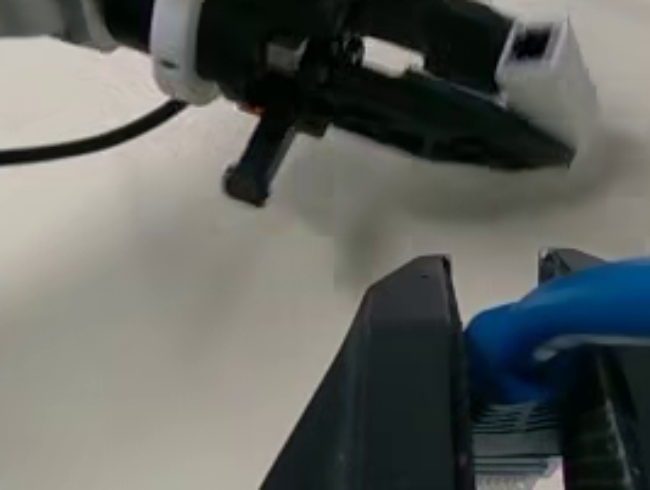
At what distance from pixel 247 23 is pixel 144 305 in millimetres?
124

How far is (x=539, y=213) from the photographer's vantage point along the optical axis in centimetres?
27.3

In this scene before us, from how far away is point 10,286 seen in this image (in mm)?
390

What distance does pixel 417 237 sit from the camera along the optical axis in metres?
0.291

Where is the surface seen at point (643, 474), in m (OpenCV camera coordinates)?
(0.021, 0.015, 0.064)

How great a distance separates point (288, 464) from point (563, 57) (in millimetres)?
203

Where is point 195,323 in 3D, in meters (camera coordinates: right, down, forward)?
(-0.041, 0.025, 0.318)

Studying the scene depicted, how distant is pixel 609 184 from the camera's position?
0.266m

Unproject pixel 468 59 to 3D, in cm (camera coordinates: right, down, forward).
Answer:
(4.0, -5.2, 26.5)

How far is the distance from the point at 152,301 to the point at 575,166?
0.498ft

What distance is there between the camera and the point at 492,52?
0.858 feet

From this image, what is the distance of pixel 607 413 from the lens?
70 millimetres

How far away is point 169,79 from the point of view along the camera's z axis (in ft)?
0.884

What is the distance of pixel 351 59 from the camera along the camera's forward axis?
0.893 feet

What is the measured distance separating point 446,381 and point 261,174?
0.688 feet

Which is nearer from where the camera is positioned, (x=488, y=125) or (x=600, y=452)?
(x=600, y=452)

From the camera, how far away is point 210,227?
349mm

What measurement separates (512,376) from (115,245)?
1.017ft

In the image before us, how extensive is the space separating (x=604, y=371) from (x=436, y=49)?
0.676ft
